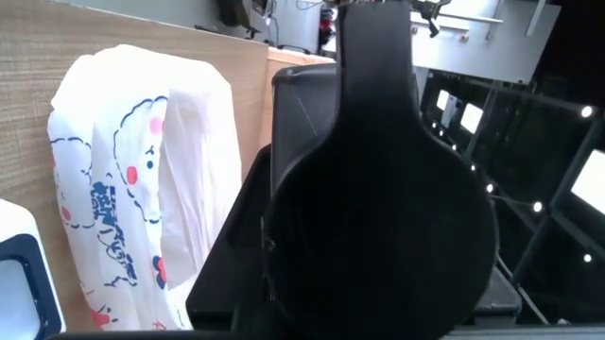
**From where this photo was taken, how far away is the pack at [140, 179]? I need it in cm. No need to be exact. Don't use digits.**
twenty-three centimetres

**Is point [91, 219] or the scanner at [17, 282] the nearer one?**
the scanner at [17, 282]

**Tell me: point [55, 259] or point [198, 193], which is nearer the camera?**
point [55, 259]

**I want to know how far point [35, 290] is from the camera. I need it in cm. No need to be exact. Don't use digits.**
nineteen centimetres

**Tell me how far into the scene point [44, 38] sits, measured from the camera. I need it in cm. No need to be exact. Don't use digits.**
twenty-two centimetres

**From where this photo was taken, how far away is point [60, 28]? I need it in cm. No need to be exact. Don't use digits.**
twenty-three centimetres

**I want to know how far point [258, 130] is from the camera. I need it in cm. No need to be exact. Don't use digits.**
seventy-nine centimetres

